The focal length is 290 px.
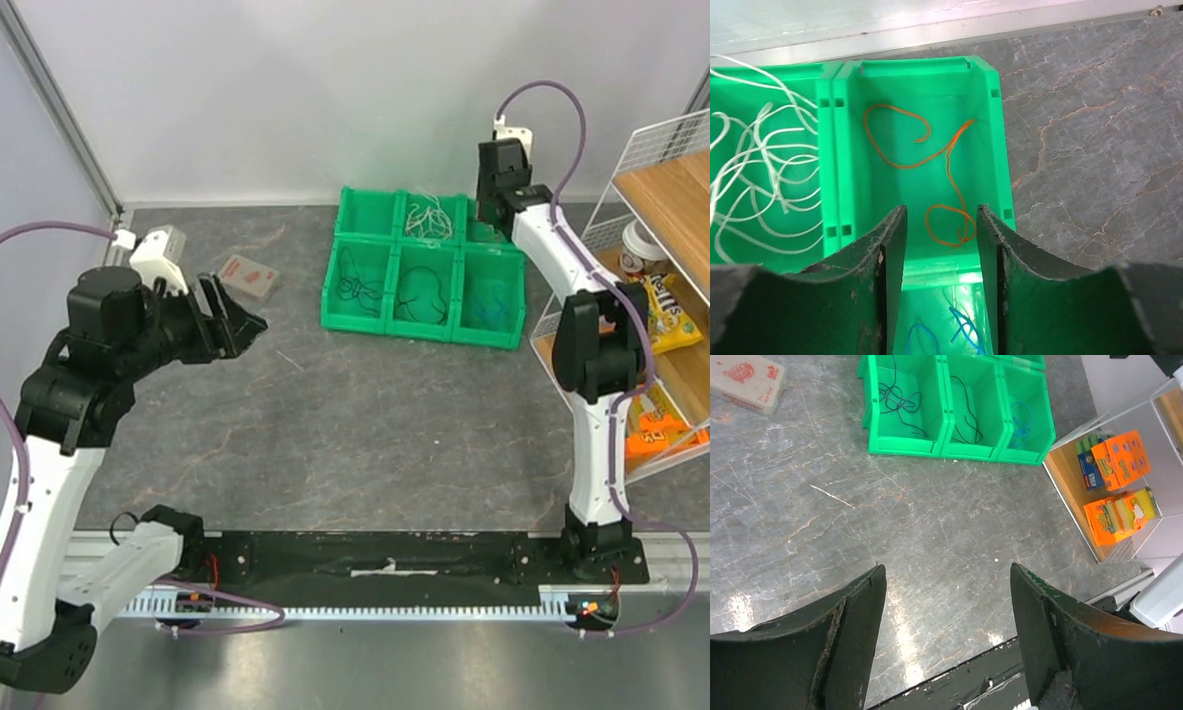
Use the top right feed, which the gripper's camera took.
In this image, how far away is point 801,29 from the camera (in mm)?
277

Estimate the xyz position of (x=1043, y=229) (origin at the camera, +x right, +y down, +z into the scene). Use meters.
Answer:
(0.100, 0.053, 0.293)

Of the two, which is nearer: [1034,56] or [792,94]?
[792,94]

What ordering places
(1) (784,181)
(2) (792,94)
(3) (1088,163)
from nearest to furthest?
(2) (792,94), (1) (784,181), (3) (1088,163)

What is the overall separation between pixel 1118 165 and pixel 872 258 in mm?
304

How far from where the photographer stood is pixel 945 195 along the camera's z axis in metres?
0.281

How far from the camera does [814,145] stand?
271mm

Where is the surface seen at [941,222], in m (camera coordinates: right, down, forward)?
(-0.003, 0.043, 0.279)

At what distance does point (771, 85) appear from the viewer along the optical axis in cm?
23.5

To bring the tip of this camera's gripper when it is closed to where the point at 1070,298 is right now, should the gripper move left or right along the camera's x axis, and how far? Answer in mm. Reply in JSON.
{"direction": "right", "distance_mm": 23}

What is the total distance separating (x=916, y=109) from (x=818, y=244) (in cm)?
15.8

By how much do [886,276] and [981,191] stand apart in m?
0.164

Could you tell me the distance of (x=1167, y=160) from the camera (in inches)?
12.27

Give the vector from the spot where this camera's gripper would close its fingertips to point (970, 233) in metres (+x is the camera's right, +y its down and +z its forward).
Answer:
(0.027, 0.036, 0.132)

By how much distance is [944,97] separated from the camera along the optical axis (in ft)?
0.938

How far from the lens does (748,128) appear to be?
26.4 centimetres

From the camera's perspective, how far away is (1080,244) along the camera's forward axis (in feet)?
0.971

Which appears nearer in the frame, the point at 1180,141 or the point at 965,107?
the point at 965,107

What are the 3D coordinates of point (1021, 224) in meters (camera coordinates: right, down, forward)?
(0.077, 0.048, 0.291)

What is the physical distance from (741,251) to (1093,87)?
382 mm

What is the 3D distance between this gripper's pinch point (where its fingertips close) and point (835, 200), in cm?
8.4

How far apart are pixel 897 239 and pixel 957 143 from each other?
178mm

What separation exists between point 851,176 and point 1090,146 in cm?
24.4

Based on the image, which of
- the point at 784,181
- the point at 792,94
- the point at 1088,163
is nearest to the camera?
the point at 792,94

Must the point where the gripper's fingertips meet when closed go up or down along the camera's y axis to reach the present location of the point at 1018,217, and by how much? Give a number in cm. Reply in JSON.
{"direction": "down", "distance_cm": 2.2}

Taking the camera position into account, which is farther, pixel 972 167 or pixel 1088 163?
pixel 1088 163

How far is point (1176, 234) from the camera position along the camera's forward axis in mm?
307
